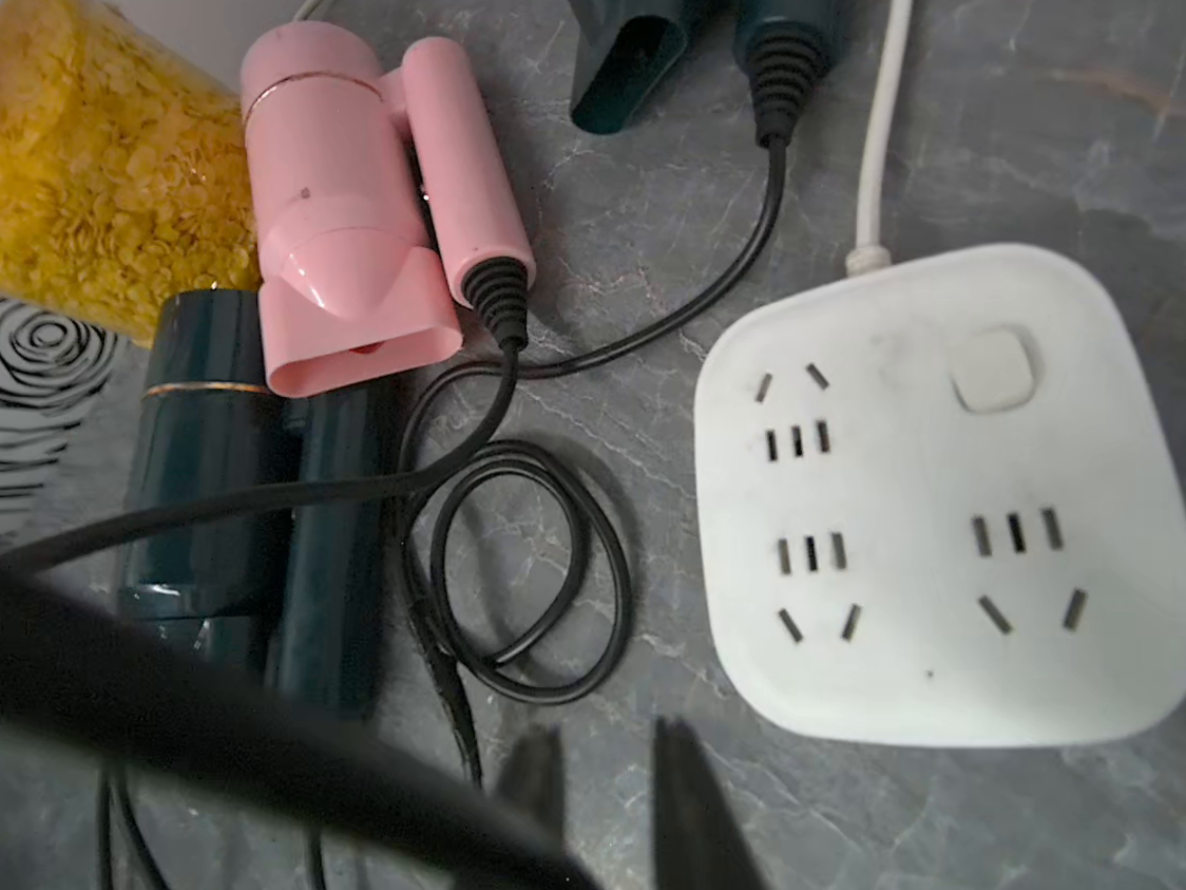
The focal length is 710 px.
(1) How far into the scene is the pink blow dryer at pixel (358,294), counting from the camera? A rough figure will do.
Solution: 26 cm
(2) Planning a pinch grasp on the pink blow dryer at pixel (358,294): how wide is it? A rough figure will do.
Solution: 10 cm
